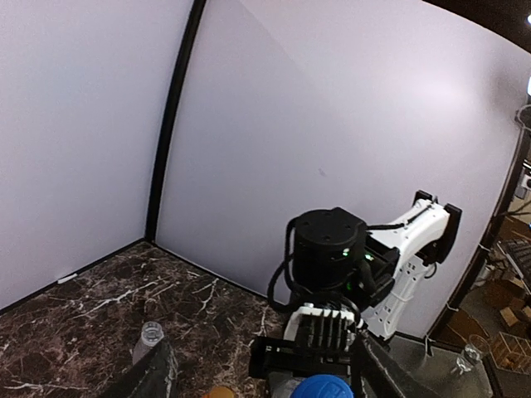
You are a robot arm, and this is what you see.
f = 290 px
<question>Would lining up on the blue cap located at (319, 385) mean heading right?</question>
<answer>Yes.</answer>
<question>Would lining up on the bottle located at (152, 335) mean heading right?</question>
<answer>No.</answer>
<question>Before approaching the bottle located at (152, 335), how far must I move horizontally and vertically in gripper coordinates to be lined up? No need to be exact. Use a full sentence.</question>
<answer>In the gripper's frame, pointing the fingers straight at the bottle located at (152, 335) calls for a shift of 15 centimetres left and 22 centimetres down.</answer>
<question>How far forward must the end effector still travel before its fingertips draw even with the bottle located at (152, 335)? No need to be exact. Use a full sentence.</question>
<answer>Along the tool axis, the bottle located at (152, 335) sits beyond the tool tip by 17 centimetres.</answer>
